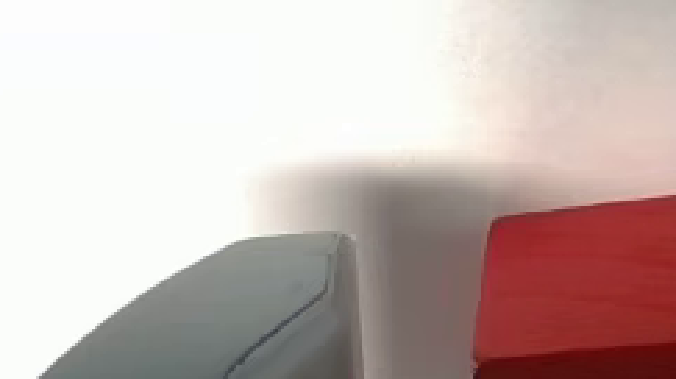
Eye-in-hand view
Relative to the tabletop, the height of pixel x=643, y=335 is 3.9 cm.
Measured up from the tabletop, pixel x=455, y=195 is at 0.0 cm.
